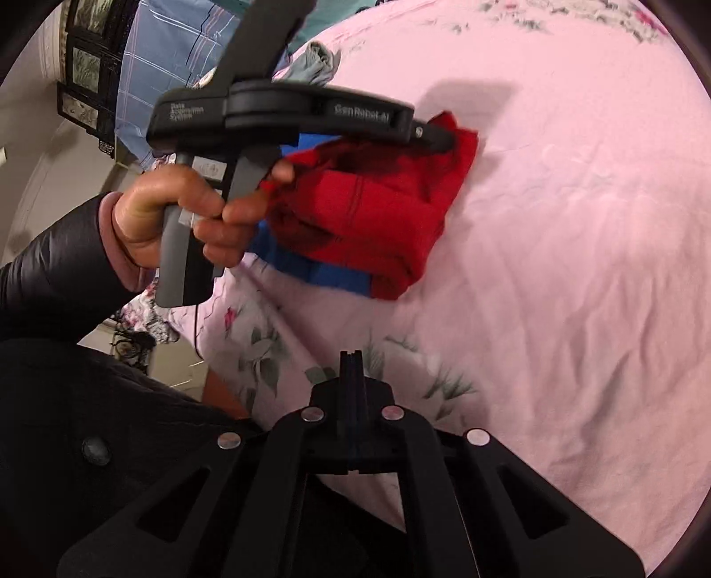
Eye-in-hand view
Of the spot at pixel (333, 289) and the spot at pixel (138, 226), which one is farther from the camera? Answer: the spot at pixel (333, 289)
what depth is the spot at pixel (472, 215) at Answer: 14.9 centimetres
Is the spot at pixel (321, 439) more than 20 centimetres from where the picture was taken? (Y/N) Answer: N
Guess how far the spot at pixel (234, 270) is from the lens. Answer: 31.0 centimetres
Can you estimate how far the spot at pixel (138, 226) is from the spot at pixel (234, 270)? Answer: 18.7 centimetres
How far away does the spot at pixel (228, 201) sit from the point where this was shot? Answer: 13.7 centimetres
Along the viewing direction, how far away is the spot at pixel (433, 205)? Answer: 15.0 centimetres
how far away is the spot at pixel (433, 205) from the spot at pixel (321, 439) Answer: 13.4 centimetres
